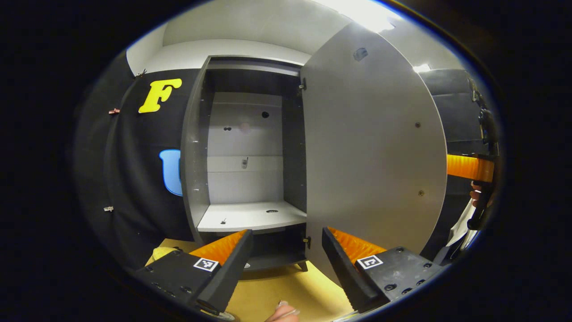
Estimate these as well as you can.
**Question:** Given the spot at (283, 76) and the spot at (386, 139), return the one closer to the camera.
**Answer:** The spot at (386, 139)

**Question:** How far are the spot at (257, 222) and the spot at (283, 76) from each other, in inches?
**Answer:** 22.7 inches

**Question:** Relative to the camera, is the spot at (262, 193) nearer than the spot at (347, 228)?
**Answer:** No

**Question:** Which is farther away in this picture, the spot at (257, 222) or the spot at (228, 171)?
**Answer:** The spot at (228, 171)

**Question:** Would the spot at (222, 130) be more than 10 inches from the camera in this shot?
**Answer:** Yes

